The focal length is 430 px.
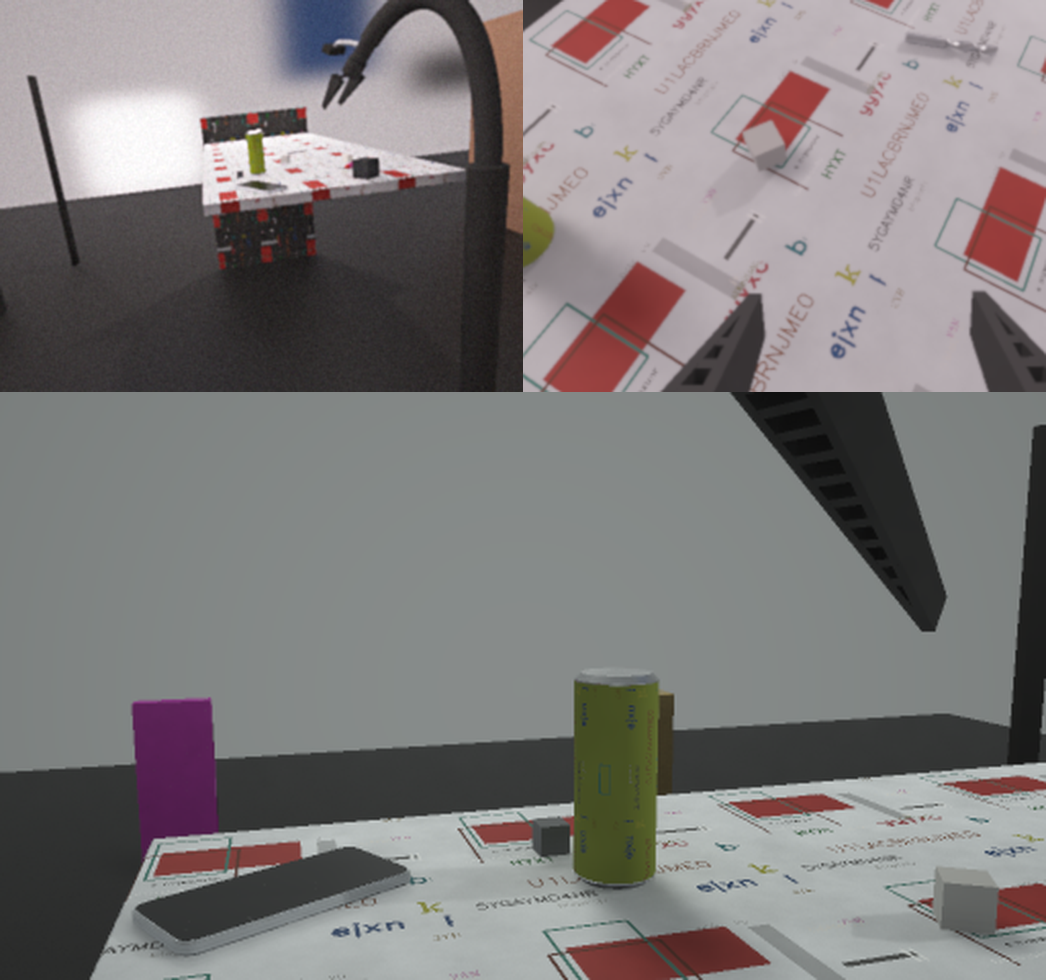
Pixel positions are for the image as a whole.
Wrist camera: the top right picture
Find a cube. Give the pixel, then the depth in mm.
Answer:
(765, 145), 369 mm

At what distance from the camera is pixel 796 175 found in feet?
1.263

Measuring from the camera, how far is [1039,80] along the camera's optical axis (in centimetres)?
40.4

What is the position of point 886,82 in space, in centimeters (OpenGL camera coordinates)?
(10.3, 11.4, -41.9)

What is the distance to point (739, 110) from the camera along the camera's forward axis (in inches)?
16.54

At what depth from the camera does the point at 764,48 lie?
1.479 feet

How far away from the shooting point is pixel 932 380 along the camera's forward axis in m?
0.305

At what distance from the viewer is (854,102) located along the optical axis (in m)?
0.412

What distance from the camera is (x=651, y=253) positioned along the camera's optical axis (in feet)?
1.207

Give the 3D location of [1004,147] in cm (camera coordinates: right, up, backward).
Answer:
(20.5, 4.5, -37.6)

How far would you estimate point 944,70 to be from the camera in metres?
0.419
